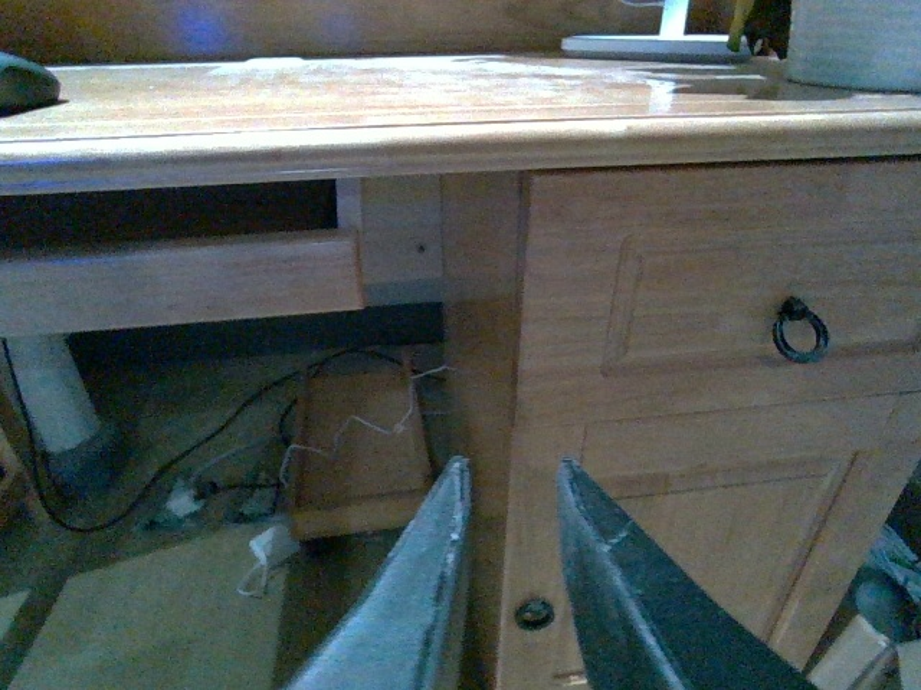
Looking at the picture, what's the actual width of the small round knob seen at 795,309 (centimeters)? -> About 4.4 cm
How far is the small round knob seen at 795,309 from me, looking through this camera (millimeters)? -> About 400 mm
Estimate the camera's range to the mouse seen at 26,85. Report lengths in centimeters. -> About 38.0 cm
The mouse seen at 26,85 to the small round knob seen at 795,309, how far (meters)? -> About 0.546 m
